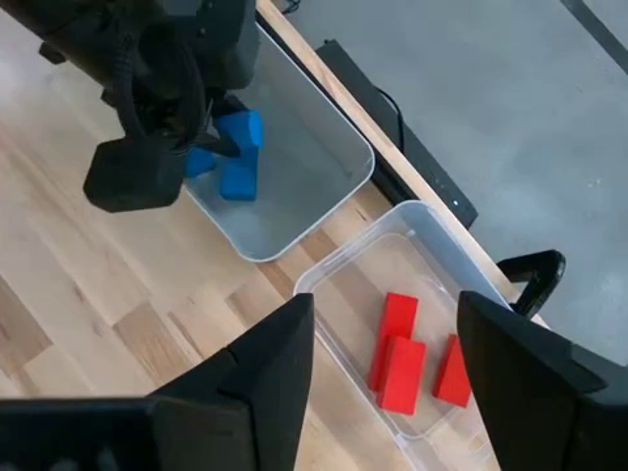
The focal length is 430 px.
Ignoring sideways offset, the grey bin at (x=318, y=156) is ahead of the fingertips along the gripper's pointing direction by 32.6 cm.
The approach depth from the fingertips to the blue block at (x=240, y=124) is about 30.9 cm.
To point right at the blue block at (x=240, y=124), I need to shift 11.6 cm left and 1.4 cm up.
